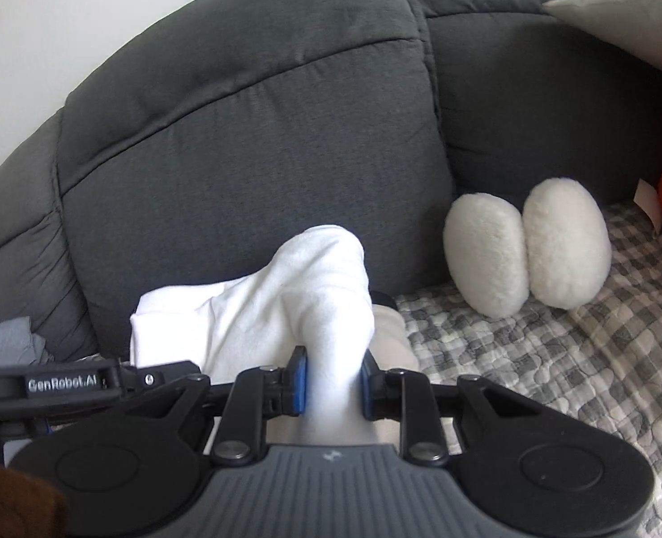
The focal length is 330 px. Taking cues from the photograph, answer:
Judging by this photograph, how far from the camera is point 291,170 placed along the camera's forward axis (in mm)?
301

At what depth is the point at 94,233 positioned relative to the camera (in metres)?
0.36

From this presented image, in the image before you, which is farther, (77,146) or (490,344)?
(77,146)

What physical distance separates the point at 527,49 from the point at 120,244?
54.5cm

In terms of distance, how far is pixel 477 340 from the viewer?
269 millimetres

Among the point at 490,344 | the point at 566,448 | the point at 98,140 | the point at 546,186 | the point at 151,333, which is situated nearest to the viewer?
the point at 566,448

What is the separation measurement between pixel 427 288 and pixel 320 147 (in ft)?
0.60

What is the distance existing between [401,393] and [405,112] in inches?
11.33

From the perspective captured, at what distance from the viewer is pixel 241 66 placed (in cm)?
30.4

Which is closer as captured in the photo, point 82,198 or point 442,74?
point 442,74

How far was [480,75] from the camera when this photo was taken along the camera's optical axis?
0.30 metres

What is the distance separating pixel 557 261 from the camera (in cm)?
20.8

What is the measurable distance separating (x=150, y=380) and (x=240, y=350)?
50 mm

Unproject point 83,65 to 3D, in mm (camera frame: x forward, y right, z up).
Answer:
(427, -491, 408)

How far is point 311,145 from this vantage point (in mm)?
298

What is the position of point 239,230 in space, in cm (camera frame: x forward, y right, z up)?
(31.2, -8.8, 3.8)

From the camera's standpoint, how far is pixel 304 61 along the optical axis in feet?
0.97

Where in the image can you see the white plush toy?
[529,254]
